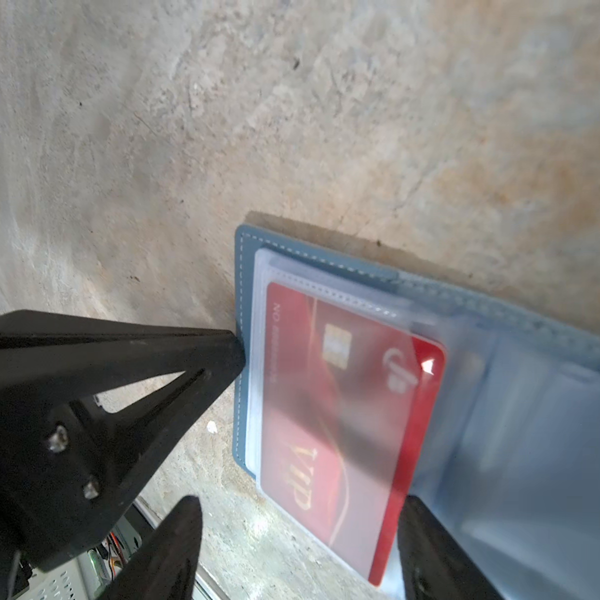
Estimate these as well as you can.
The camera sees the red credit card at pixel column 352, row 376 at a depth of 0.093 metres.
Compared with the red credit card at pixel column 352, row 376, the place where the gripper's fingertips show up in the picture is lower.
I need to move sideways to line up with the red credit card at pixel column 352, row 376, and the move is 0.017 metres to the right.
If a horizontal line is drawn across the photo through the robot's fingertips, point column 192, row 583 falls below it.
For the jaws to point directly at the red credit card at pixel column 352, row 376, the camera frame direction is up.
